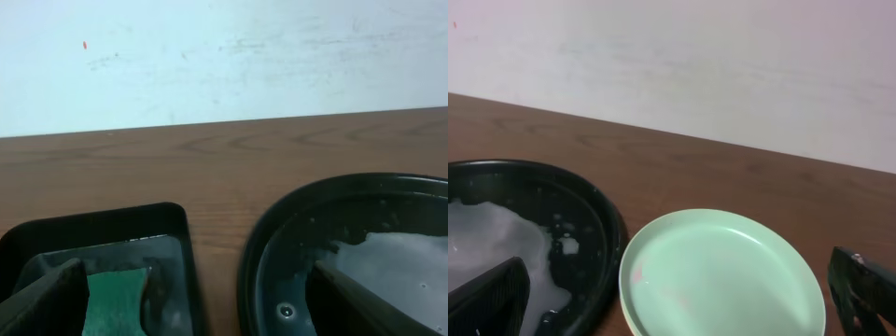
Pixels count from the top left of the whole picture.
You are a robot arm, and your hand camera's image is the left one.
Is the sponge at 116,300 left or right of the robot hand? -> left
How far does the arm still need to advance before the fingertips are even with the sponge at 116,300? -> ~10.2cm
